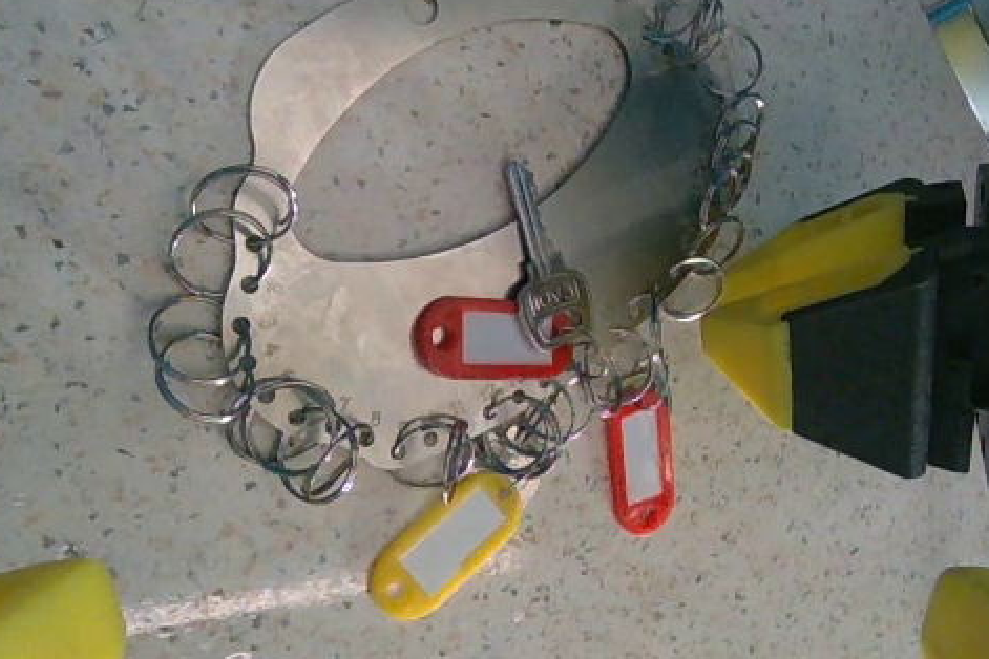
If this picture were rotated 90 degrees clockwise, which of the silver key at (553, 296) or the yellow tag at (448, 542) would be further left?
the yellow tag

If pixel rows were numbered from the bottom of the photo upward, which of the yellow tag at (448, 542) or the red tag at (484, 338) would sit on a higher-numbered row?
the red tag

